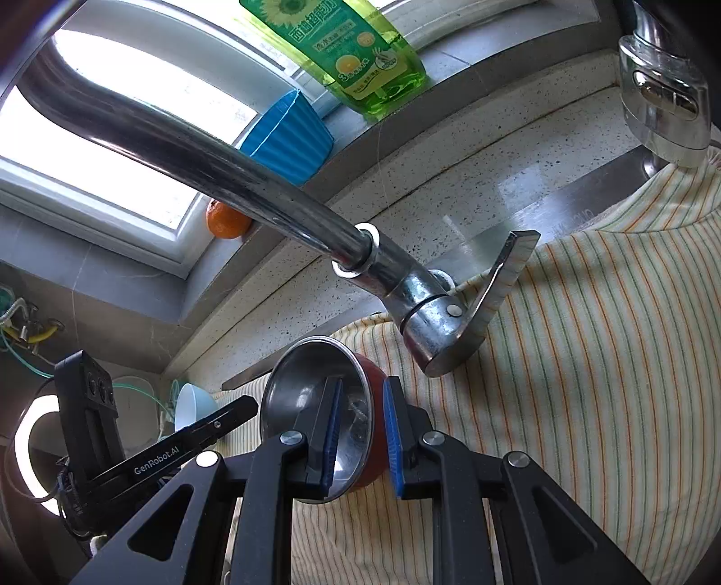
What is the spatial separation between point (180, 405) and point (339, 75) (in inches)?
18.79

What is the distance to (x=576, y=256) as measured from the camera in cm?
12.9

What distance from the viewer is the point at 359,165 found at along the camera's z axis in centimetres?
25.5

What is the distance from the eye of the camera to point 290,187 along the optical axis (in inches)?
4.29

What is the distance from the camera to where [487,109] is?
19.3 centimetres

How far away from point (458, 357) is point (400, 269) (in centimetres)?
6.1

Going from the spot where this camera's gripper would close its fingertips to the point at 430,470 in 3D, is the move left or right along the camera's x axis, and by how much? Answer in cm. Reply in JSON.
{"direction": "right", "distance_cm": 1.8}

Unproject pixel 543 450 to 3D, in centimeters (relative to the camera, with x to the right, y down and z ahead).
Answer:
(10.3, 7.8, 11.9)

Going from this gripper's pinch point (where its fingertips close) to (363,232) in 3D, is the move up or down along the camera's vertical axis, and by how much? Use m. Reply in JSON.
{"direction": "up", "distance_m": 0.082}

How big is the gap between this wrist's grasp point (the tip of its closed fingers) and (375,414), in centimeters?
1.8

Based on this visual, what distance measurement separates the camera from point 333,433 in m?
0.084

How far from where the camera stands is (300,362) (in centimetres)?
20.3

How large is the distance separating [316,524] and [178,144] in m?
0.284

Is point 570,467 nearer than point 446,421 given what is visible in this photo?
Yes

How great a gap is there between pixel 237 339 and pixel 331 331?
239mm

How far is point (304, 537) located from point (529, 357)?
0.252 metres

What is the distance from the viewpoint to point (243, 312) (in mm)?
434

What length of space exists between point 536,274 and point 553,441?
10.0 centimetres

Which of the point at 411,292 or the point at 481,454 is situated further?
the point at 411,292

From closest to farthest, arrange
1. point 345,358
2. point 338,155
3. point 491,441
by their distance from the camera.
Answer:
point 491,441
point 345,358
point 338,155

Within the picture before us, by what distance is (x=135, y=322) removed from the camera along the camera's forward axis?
1.352 ft

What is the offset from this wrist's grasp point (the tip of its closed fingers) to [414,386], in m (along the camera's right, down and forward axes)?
(0.035, 0.014, 0.056)

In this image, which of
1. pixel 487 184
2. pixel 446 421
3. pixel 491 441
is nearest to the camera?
pixel 491 441

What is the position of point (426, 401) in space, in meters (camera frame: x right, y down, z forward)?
(0.043, 0.059, 0.174)

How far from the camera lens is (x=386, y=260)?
153mm

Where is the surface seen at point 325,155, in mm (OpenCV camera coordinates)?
(-37, -158, 248)

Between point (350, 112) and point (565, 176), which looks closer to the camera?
point (565, 176)
